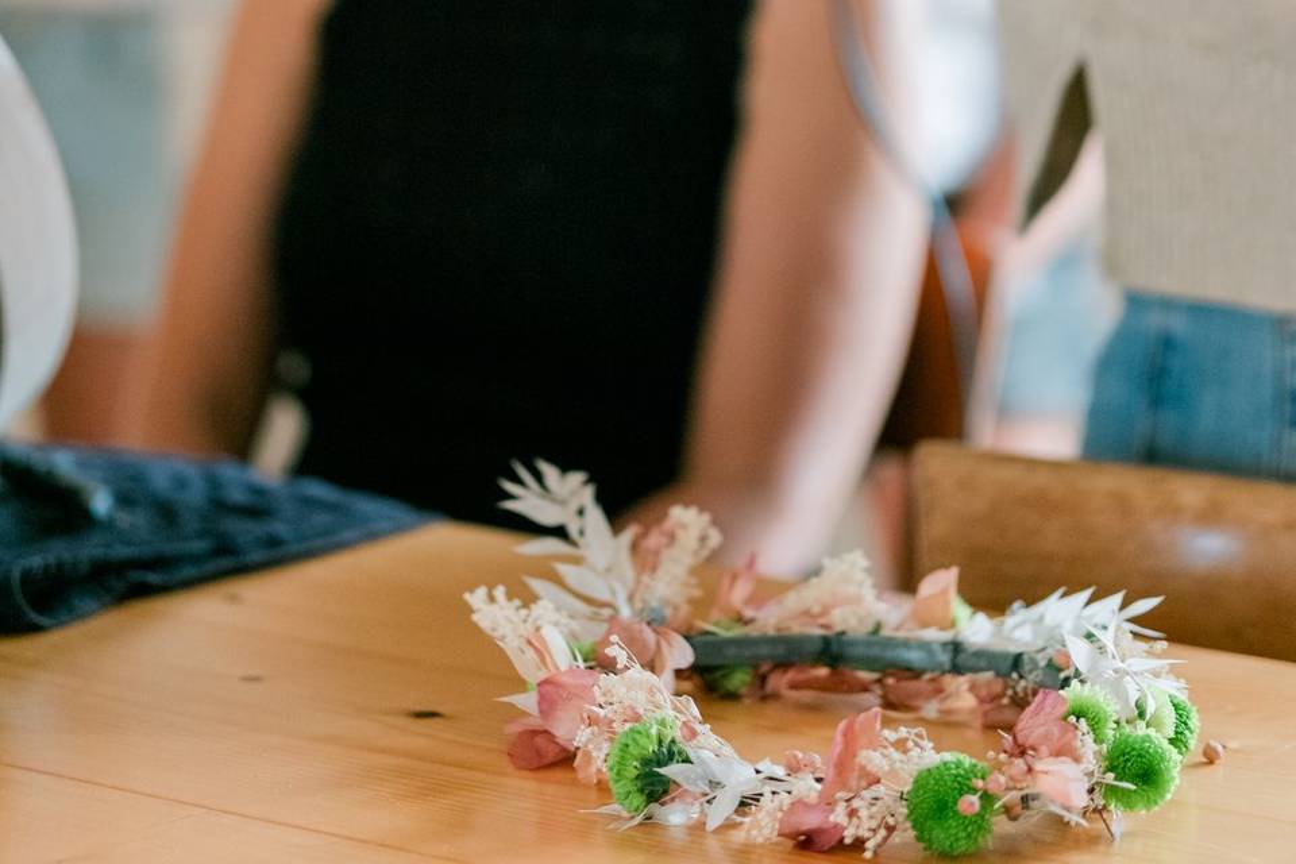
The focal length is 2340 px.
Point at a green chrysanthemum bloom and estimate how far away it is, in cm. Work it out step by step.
Pixel: (944, 806)
Edge pixels: (948, 755), (951, 853)
Span in pixels = sqrt((951 - 948)^2 + (853 - 755)^2) = 98 px
True span ≈ 2.7 cm
Distance from the camera = focal length * true span / span in pixels = 2340 * 2.7 / 98 = 64.5 cm
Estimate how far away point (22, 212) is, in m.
0.897
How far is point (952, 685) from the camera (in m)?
0.796
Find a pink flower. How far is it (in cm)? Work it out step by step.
Pixel: (834, 782)
Edge pixels: (801, 845), (875, 708)
Span in pixels = sqrt((875 - 801)^2 + (845 - 708)^2) = 156 px
True span ≈ 4.4 cm
Distance from the camera = focal length * true span / span in pixels = 2340 * 4.4 / 156 = 66.0 cm
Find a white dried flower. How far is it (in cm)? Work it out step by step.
Pixel: (826, 601)
Edge pixels: (747, 628), (874, 586)
Span in pixels = sqrt((874 - 747)^2 + (628 - 586)^2) = 134 px
True span ≈ 4.6 cm
Distance from the camera = focal length * true span / span in pixels = 2340 * 4.6 / 134 = 80.3 cm
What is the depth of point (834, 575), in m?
0.809
